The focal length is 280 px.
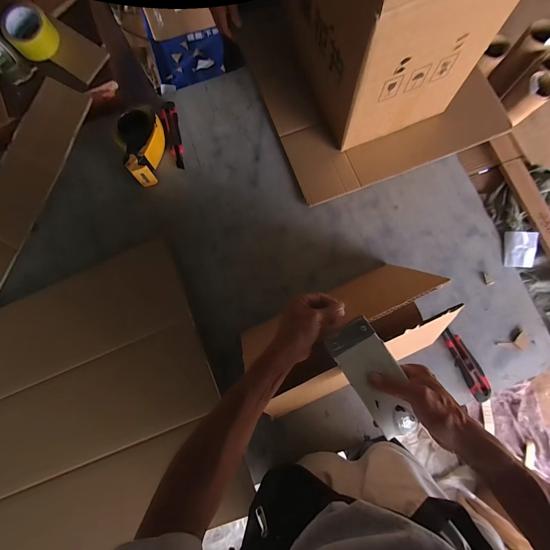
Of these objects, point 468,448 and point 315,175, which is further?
point 315,175

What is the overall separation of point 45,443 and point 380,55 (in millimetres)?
999

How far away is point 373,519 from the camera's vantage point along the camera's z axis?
13.24 inches

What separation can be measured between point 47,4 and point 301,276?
2.853 feet

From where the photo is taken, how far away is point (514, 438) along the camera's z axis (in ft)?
4.161

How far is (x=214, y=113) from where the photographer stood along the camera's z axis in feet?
2.337

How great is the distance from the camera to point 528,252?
631 mm

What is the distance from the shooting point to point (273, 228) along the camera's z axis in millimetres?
655

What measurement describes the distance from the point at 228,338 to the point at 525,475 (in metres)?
0.501

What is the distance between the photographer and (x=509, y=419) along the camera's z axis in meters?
1.292

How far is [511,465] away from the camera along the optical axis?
0.291 meters

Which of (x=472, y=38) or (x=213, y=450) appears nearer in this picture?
(x=213, y=450)

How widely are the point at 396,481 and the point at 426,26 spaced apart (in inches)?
26.78

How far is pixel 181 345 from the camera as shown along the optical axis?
811 millimetres

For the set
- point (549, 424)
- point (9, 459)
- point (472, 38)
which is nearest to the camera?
point (472, 38)

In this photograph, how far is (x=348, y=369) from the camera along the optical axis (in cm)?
37.7

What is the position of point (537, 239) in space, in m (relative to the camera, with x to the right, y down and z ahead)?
(0.563, -0.074, 0.628)

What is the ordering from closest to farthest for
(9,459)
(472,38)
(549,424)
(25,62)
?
(472,38) → (9,459) → (25,62) → (549,424)

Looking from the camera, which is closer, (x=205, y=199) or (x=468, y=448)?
(x=468, y=448)

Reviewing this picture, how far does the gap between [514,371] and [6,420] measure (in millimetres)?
1064

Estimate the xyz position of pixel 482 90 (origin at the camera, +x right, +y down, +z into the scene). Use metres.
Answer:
(0.473, -0.421, 0.677)

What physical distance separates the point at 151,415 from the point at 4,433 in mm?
301

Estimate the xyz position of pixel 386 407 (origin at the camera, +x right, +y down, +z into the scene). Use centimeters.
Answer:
(14.2, 17.1, 36.1)
